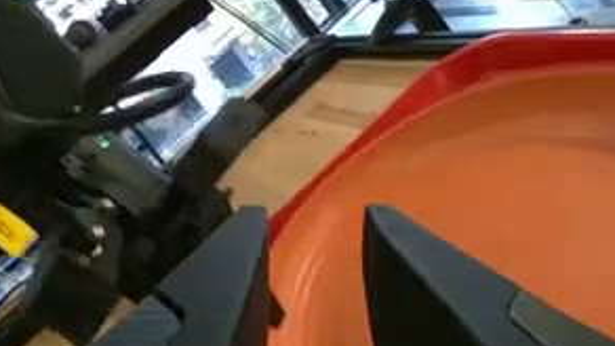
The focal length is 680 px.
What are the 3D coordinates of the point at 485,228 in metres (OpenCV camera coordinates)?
(0.100, 0.031, 0.399)

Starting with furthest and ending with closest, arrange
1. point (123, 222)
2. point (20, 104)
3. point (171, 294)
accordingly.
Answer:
point (123, 222) → point (20, 104) → point (171, 294)

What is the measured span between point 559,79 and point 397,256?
346 mm

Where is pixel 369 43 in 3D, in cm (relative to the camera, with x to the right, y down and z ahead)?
(6.6, -14.1, 73.4)

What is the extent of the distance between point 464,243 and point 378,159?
0.09 metres

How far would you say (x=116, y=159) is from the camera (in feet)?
1.17

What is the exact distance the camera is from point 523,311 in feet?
0.24

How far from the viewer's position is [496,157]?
1.418 feet

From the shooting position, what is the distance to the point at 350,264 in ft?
1.42

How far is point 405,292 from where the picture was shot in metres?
0.09

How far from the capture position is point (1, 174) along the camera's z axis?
0.32 meters

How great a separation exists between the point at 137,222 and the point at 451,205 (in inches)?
7.62

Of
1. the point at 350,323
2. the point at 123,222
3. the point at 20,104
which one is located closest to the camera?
the point at 20,104

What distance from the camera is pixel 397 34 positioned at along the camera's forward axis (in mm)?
713

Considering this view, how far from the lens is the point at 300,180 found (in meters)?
0.62

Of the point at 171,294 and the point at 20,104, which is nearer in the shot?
the point at 171,294

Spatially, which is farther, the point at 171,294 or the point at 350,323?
the point at 350,323

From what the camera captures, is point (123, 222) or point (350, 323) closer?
point (123, 222)

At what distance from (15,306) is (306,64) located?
1.458 feet

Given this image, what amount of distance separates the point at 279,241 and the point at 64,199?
149mm

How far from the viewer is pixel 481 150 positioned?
1.441ft

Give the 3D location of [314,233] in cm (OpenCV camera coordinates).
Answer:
(0.4, 3.8, 44.6)

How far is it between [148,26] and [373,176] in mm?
829
